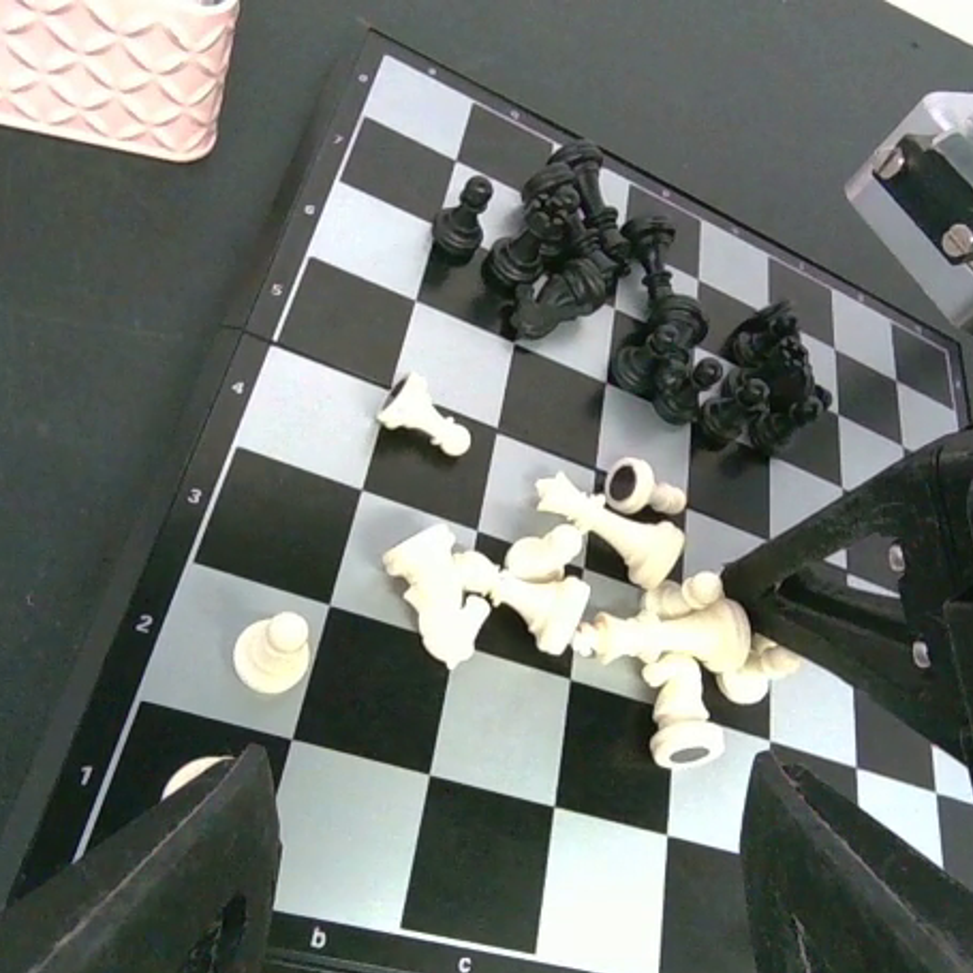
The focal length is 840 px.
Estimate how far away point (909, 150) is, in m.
0.147
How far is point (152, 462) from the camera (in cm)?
20.4
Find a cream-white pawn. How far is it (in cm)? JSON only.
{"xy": [407, 407], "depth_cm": 21.2}
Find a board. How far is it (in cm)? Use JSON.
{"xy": [492, 856], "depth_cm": 18.5}
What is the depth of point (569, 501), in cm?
22.1
